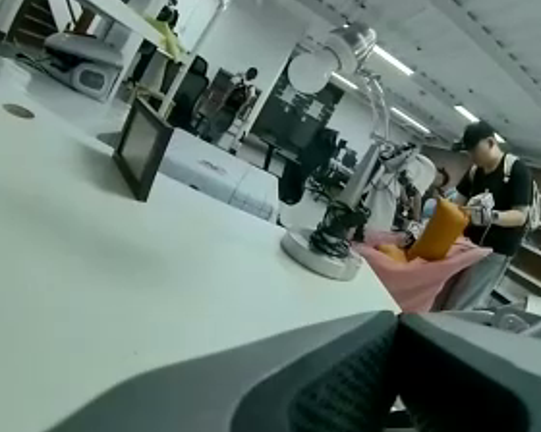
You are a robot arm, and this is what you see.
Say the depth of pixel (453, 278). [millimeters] 1373 mm
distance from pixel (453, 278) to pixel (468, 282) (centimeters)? 8.9 cm
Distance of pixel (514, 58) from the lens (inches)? 82.8 in
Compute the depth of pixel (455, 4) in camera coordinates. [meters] 1.952 m
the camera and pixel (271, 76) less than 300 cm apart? No
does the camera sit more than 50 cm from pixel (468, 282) Yes
